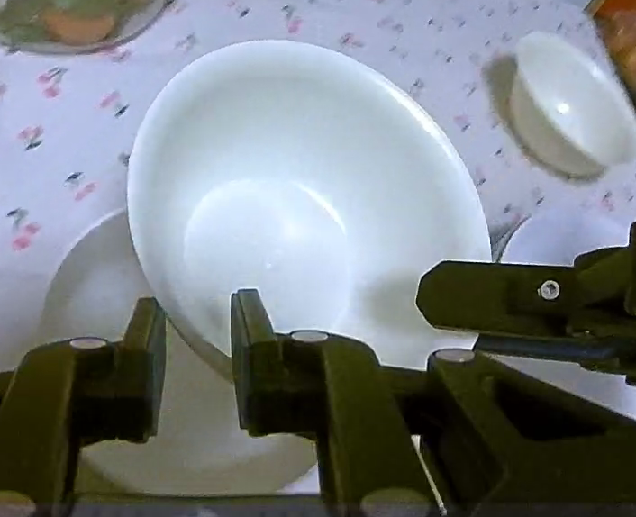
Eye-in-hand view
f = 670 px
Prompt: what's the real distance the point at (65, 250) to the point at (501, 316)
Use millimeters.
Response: 175 mm

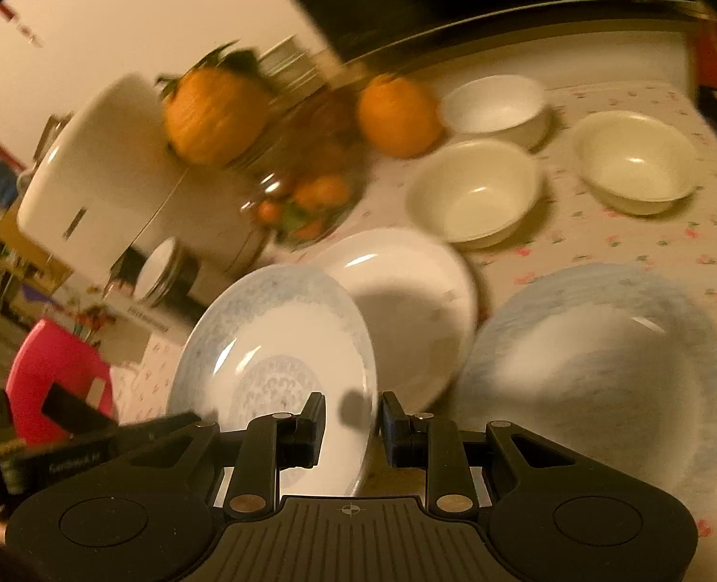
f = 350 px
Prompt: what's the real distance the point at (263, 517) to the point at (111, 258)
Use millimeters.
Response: 393 mm

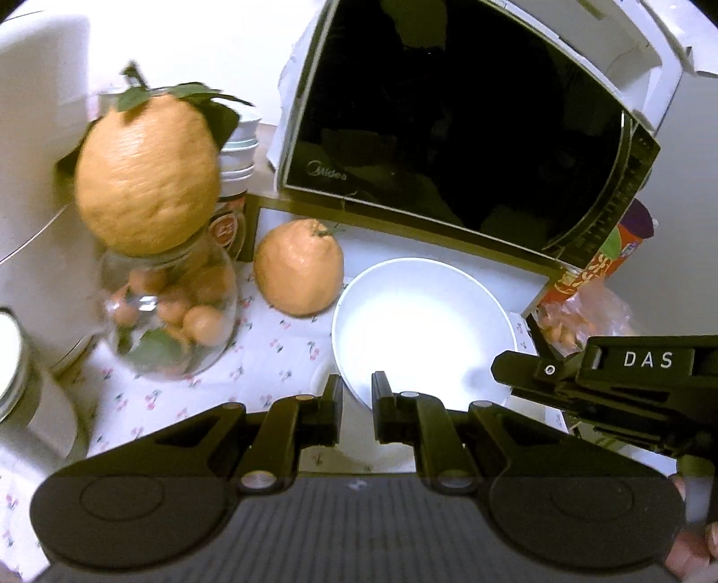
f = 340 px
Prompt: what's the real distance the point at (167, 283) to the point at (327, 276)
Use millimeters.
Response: 151 mm

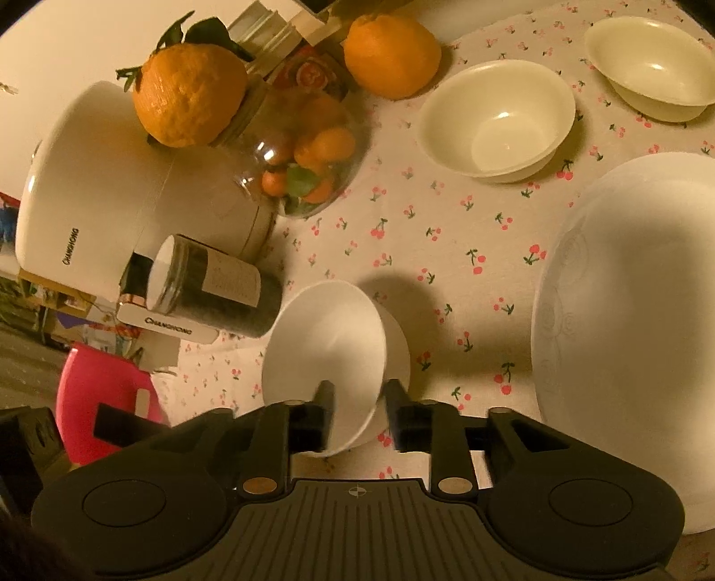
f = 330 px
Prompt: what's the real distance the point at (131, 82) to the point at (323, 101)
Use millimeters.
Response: 181 mm

